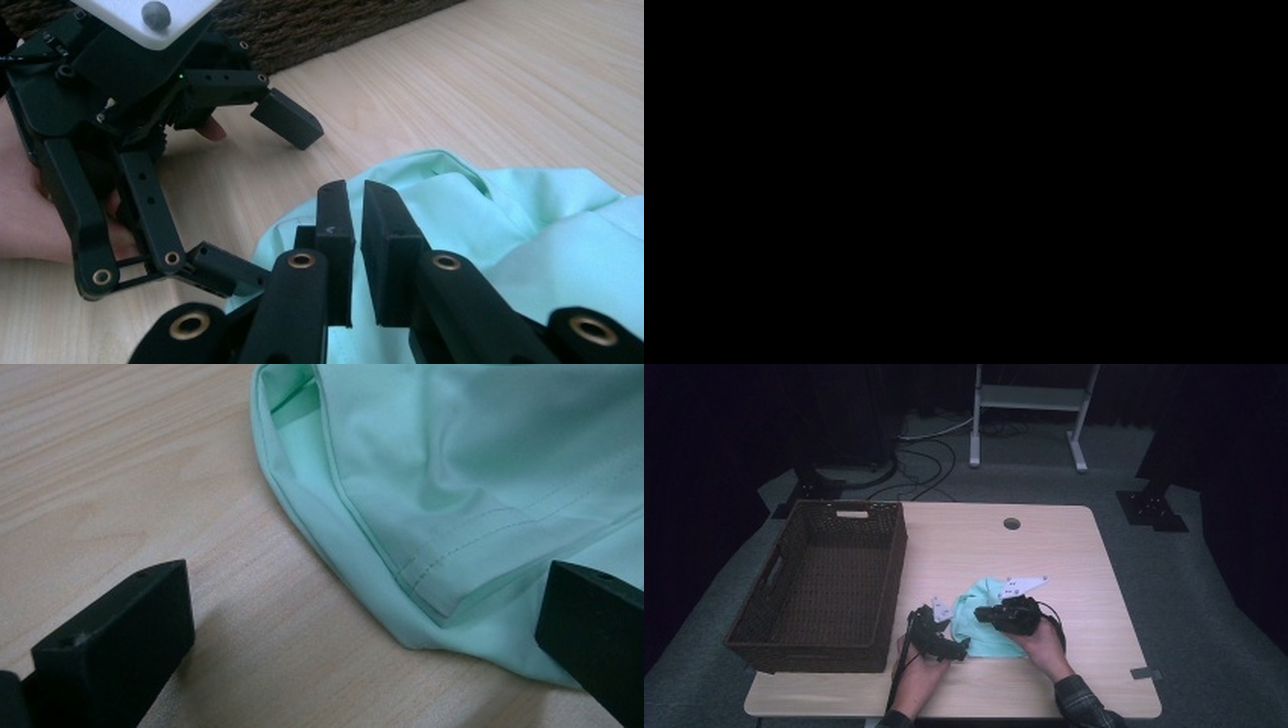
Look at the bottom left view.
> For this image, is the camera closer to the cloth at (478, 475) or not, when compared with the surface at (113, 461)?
yes
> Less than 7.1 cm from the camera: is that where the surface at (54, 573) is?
no
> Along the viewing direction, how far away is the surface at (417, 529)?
9.4 cm
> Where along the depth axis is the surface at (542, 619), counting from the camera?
8.2 cm
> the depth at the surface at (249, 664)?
9.5 cm
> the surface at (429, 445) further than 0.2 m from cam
no
